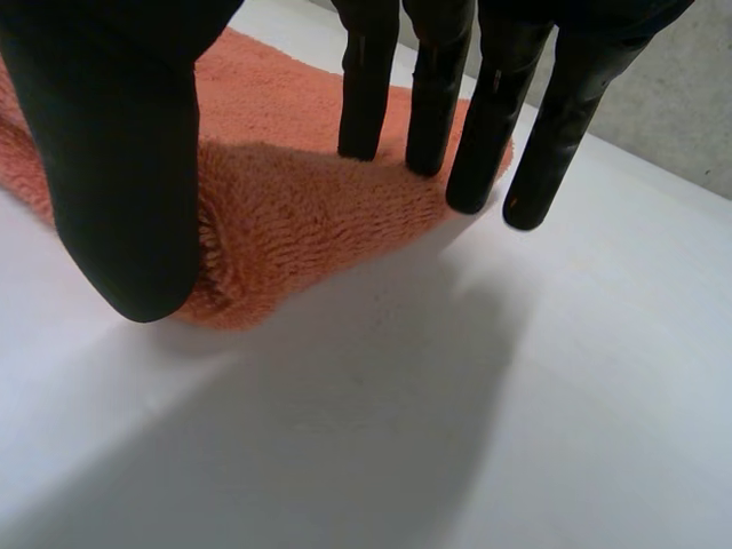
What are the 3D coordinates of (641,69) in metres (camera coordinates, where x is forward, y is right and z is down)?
(0.543, 0.340, -0.246)

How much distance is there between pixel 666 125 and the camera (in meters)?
0.550

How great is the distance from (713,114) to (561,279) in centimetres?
48.6

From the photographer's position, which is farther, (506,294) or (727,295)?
(727,295)

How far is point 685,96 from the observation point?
1.739 feet

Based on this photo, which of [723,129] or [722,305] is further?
[723,129]

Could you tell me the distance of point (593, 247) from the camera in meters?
0.243

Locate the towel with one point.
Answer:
(287, 195)

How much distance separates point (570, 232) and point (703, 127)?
43.0 cm

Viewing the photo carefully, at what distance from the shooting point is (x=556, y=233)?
244mm

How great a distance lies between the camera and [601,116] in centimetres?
58.1

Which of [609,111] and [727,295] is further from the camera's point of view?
[609,111]

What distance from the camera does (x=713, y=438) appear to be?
0.156m

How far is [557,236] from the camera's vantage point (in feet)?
0.798

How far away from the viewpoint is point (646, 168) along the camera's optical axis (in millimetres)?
525

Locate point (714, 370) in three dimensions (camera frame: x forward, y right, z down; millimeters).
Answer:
(189, 149, 42)

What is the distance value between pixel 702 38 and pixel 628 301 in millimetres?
480

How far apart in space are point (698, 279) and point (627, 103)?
399 millimetres
